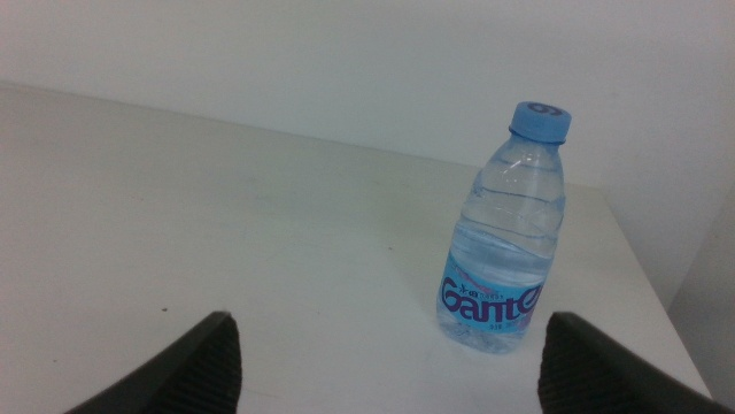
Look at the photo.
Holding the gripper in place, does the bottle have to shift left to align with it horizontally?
yes

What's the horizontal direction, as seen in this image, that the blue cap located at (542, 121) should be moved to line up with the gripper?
left

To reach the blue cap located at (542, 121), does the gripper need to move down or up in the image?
up

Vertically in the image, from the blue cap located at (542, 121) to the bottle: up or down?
down

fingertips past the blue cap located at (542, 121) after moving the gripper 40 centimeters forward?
yes

